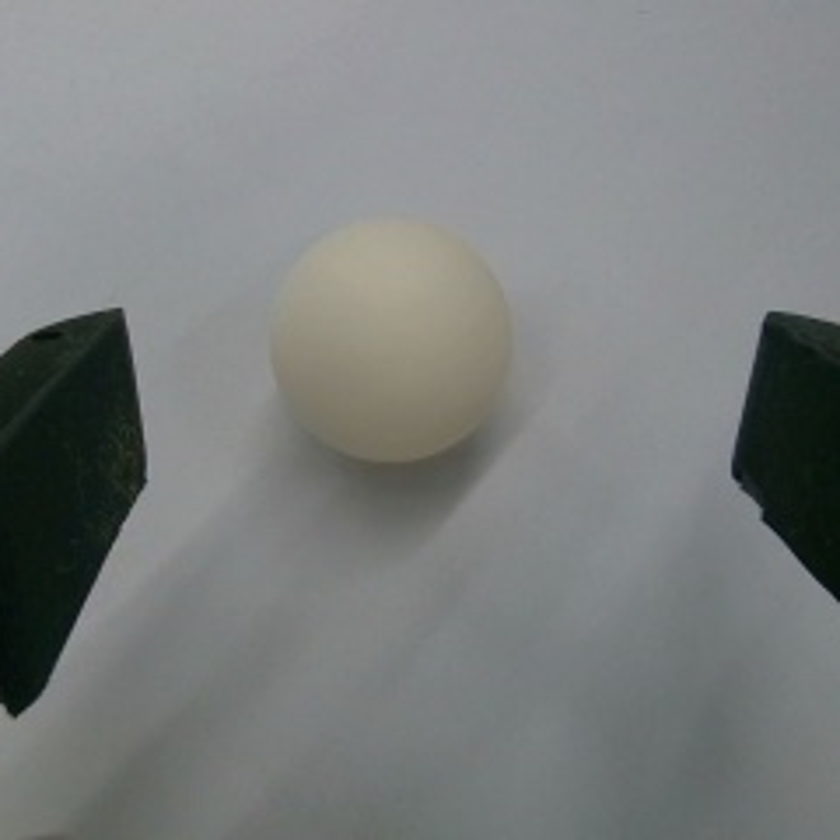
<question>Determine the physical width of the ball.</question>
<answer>The width across the ball works out to 3.8 cm.</answer>
